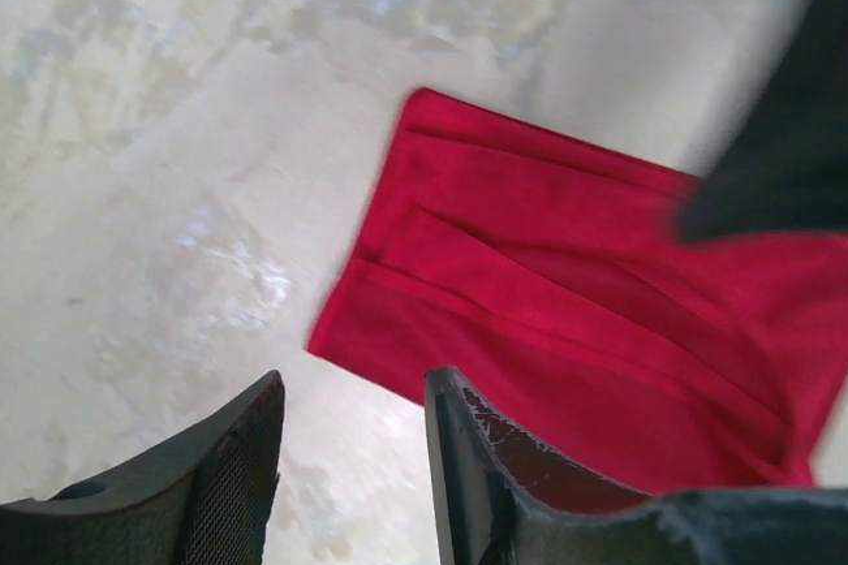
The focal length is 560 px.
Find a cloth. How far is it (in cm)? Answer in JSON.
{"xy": [662, 350], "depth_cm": 27.3}
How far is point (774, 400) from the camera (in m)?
0.265
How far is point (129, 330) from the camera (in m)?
0.338
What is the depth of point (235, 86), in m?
0.308
